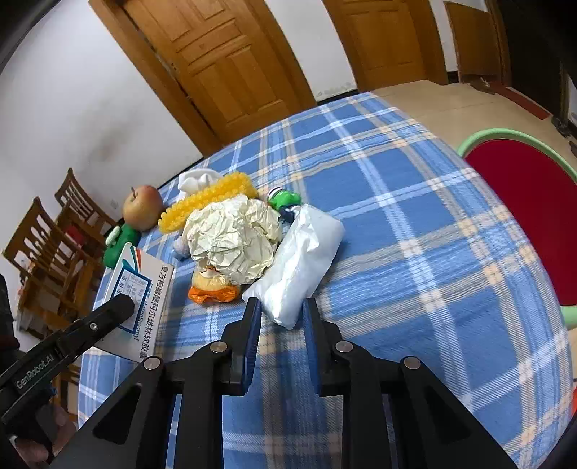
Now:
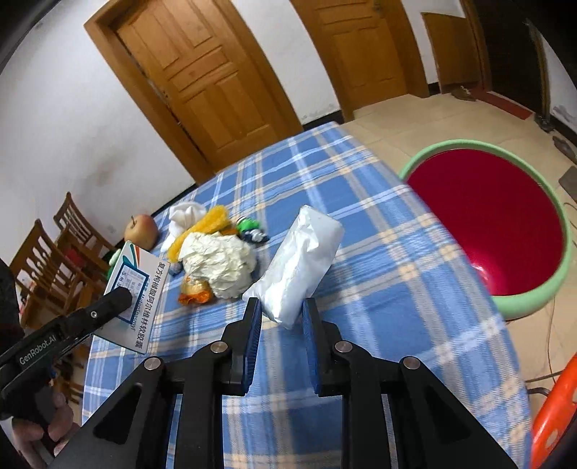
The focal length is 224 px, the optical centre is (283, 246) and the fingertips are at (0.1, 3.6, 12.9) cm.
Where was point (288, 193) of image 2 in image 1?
[332, 162]
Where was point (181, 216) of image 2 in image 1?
[193, 185]
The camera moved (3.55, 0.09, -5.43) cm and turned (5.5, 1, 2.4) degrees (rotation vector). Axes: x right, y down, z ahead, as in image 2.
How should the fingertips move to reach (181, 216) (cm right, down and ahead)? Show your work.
Same point in image 1: (193, 185)
Lens distortion: small
With the camera's turn undone = (193, 185) rotated by (-5.5, -1, -2.4) degrees = (188, 211)
Parallax in x = 188 − 181 = 7 px, too small to triangulate
Depth ≈ 27.0 cm
Right of the camera ≈ -13.5 cm
Down from the camera ≈ -4.0 cm
From the fingertips = (right, down, depth) − fingertips = (-13.5, -4.0, 27.0) − (0.1, 3.6, 12.9) = (-13.6, -7.6, 14.1) cm
Would the fingertips close on that exact spot? no
